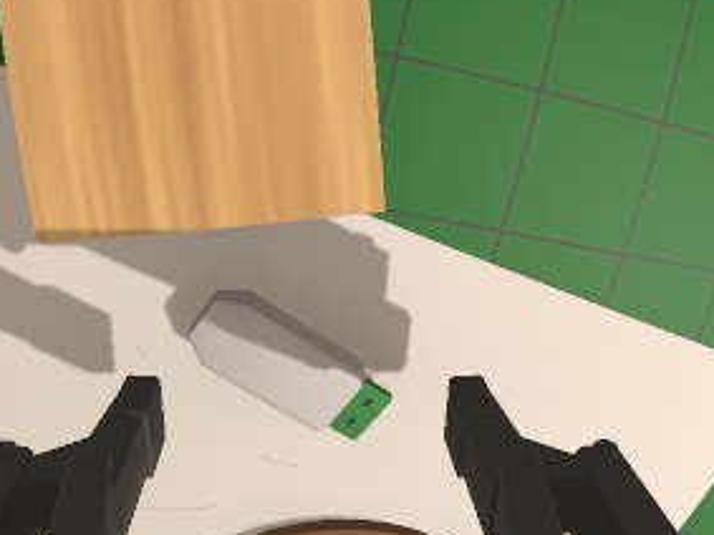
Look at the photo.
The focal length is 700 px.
Give me the depth of the plug @ [286, 364]. Round it.
Answer:
15 cm
Let me check the distance from pixel [480, 251] to the plug @ [286, 364]. Round it.
Answer:
5 cm
What distance is there between pixel [1, 193] and pixel [687, 198]? Round it.
Answer:
16 cm
distance from camera to pixel [251, 276]? Round it.
Answer:
15 cm
Depth of pixel [1, 193] from the viewer? Round it.
Answer:
14 cm
